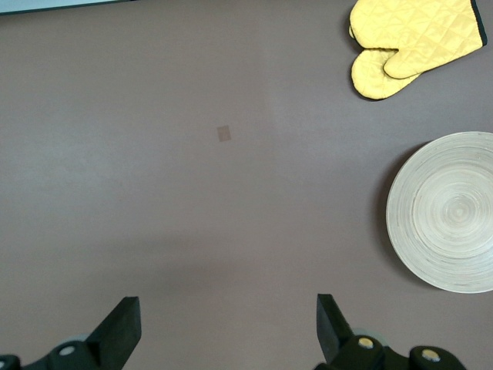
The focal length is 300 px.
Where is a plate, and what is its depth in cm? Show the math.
Pixel: (441, 196)
Edge pixels: (439, 139), (439, 287)
Span in pixels = 287 - 139 = 148 px
Actual span ≈ 27.6 cm
Depth = focal length · actual span / span in pixels = 300 · 27.6 / 148 = 55.9 cm
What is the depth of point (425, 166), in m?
0.551
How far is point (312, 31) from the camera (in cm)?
57.7
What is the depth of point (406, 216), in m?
0.558
